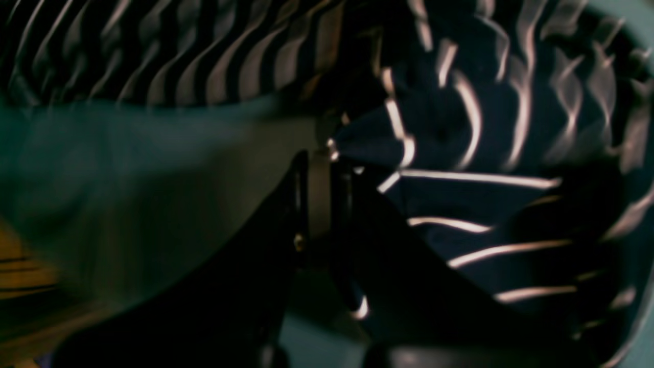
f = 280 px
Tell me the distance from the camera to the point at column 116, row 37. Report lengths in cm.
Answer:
roughly 20 centimetres
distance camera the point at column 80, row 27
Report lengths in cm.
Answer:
roughly 20 centimetres
